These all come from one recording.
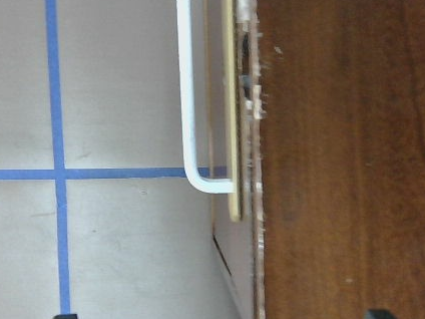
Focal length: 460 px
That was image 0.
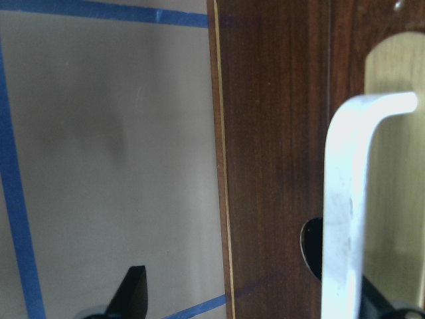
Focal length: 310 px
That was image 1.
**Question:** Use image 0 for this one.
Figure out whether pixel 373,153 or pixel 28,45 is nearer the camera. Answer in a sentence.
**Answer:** It's pixel 373,153.

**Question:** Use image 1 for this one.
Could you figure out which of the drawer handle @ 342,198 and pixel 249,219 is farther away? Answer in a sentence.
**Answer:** Pixel 249,219 sits farther back.

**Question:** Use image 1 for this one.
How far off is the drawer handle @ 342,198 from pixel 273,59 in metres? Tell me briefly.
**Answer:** Best guess: 0.103 meters.

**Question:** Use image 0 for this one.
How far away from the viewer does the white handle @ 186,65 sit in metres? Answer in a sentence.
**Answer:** The white handle @ 186,65 sits about 0.299 meters away.

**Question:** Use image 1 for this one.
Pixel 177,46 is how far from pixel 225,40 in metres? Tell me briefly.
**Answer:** 0.037 meters

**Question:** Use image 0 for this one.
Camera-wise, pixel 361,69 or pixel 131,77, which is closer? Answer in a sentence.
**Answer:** Pixel 361,69 is closest.

